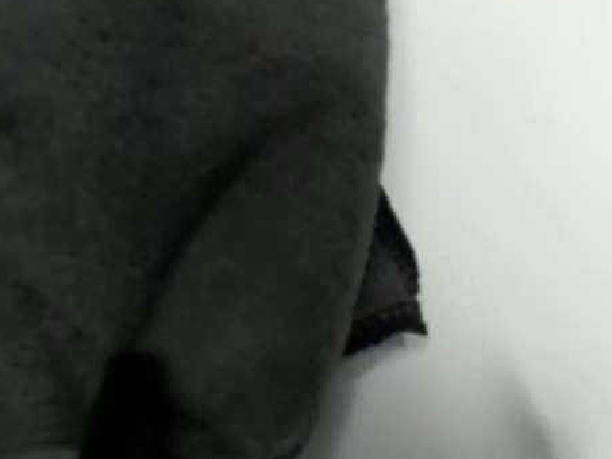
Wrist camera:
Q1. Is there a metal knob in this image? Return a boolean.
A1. false

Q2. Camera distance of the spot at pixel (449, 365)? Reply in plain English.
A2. From where the picture was taken, the spot at pixel (449, 365) is about 20.7 centimeters away.

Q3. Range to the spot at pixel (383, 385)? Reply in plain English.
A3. The z-distance from the camera to the spot at pixel (383, 385) is 20.1 centimeters.

